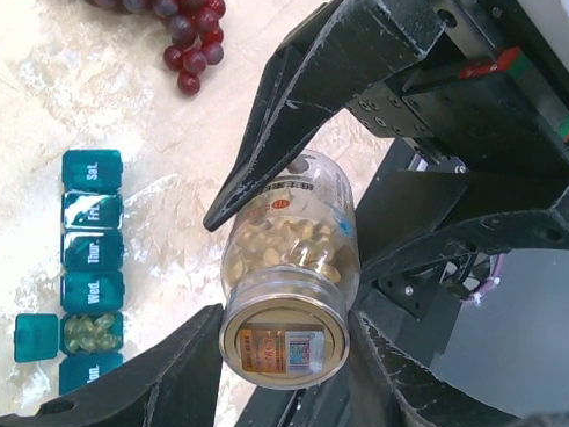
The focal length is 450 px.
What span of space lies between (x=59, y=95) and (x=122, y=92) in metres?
0.047

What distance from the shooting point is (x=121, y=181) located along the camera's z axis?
1.196 ft

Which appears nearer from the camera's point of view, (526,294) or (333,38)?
(333,38)

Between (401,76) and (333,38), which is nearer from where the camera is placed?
(333,38)

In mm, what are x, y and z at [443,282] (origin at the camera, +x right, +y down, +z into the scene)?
(173, 75, 479)

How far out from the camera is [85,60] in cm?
37.5

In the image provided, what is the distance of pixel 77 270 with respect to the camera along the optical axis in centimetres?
31.6

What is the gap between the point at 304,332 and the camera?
0.133 meters

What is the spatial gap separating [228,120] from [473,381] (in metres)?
0.372

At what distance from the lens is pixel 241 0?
46.0cm

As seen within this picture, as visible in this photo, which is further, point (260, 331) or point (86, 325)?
point (86, 325)

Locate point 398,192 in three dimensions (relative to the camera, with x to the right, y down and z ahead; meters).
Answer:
(0.050, -0.009, 0.199)

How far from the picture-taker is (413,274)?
0.457 m

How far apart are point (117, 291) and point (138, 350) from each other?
52mm

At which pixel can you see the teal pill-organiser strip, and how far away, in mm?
[88,255], 319 mm

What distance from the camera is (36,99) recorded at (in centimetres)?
35.2

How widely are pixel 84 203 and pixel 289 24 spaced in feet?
0.931

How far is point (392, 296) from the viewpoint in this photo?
441mm
